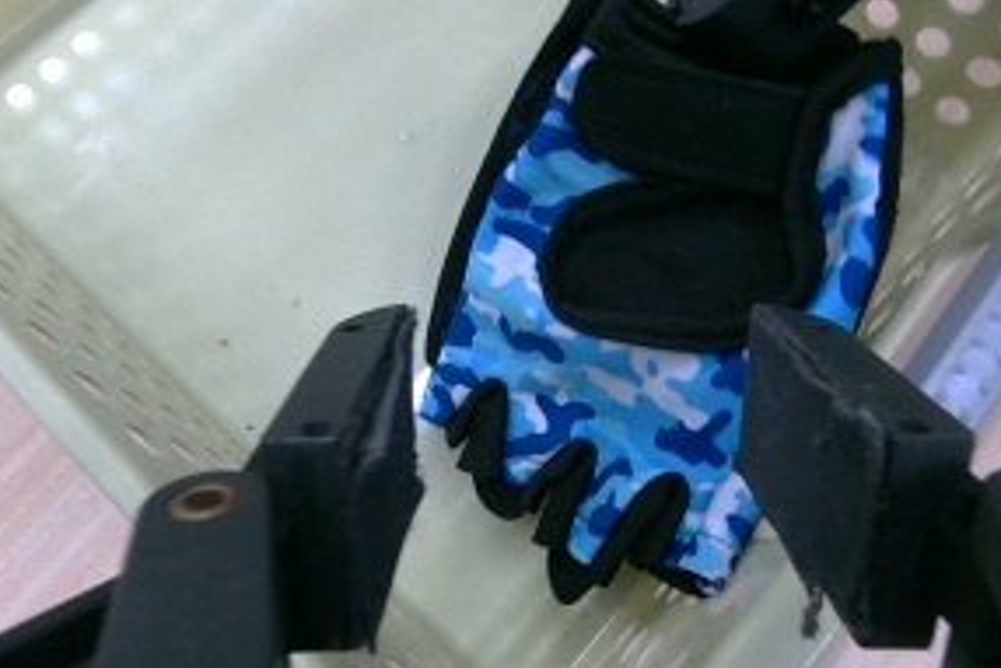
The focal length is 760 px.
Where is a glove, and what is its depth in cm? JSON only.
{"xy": [684, 194], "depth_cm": 15.4}
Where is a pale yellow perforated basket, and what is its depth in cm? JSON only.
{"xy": [141, 92], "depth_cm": 24.3}
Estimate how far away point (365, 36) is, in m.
0.25
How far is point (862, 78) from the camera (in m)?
0.14
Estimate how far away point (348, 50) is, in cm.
24.7
